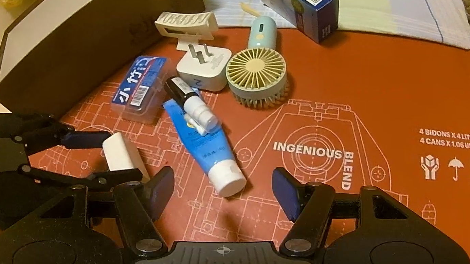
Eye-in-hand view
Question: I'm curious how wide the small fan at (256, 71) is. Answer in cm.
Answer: approx. 5.9 cm

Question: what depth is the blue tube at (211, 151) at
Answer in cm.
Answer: approx. 22.8 cm

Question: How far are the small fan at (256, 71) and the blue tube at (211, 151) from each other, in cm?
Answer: approx. 9.0 cm

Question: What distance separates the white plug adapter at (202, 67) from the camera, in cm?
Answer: approx. 28.1 cm

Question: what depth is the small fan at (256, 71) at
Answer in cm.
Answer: approx. 25.0 cm

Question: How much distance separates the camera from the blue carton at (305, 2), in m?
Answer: approx. 0.252 m

